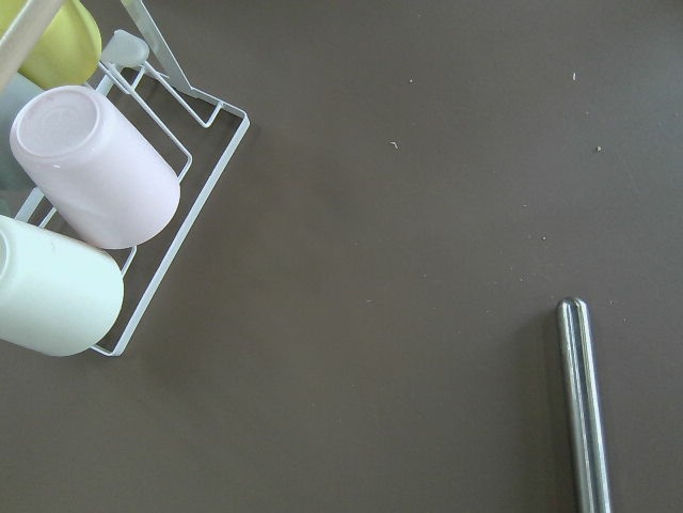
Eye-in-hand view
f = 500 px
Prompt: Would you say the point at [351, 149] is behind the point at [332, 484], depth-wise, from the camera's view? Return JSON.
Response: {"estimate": true}

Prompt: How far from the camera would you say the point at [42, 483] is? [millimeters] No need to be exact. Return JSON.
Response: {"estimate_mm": 376}

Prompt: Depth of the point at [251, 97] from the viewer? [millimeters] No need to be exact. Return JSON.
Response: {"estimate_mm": 447}

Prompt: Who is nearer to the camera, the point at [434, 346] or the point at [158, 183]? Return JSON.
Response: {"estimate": "point at [158, 183]"}

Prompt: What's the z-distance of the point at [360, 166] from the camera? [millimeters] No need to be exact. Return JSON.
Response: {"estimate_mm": 432}

